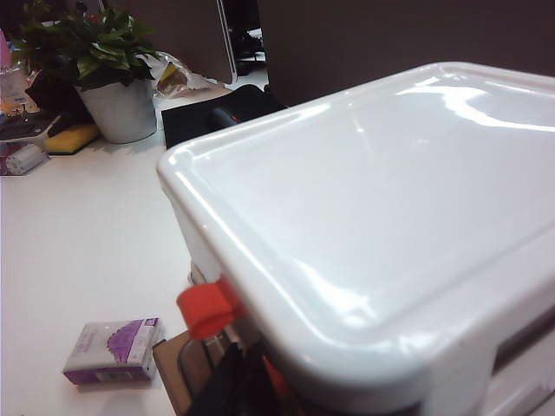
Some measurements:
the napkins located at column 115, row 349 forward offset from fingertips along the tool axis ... 16.8 centimetres
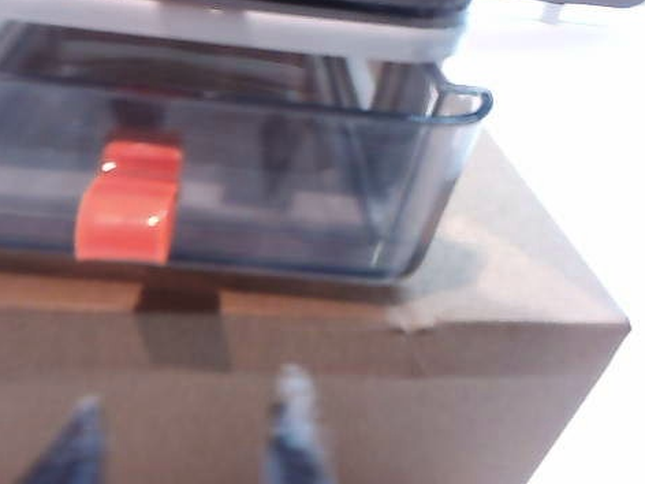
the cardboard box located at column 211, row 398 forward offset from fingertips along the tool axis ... 4.2 centimetres
